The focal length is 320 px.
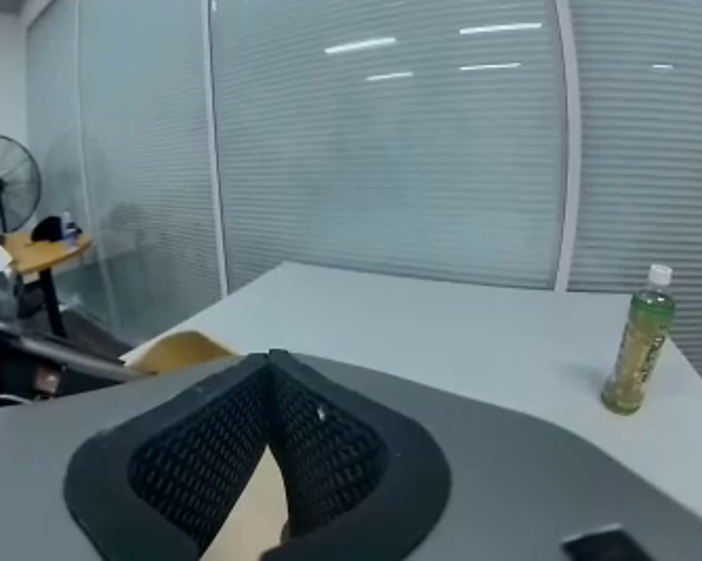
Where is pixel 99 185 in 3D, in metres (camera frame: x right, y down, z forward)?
(-1.317, -0.452, 1.282)

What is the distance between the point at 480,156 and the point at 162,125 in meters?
1.16

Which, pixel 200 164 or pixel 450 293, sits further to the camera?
pixel 200 164

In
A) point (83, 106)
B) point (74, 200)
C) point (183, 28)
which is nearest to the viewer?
point (183, 28)

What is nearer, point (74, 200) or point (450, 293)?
point (450, 293)

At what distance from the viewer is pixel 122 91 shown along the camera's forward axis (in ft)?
3.36

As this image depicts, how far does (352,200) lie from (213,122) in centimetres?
57.6

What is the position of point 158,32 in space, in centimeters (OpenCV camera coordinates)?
(-74.1, -99.7, 86.5)

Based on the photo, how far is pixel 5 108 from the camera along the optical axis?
125.6 centimetres

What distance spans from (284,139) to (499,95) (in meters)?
0.62

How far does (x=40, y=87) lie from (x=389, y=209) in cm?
249.6

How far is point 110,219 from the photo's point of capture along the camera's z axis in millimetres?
1334

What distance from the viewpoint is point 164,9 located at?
2.680 feet

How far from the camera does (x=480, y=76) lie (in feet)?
2.30

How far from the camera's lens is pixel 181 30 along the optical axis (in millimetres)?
837

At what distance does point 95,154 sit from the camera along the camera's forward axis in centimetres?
122.2

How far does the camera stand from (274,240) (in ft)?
3.44

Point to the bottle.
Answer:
[637,345]
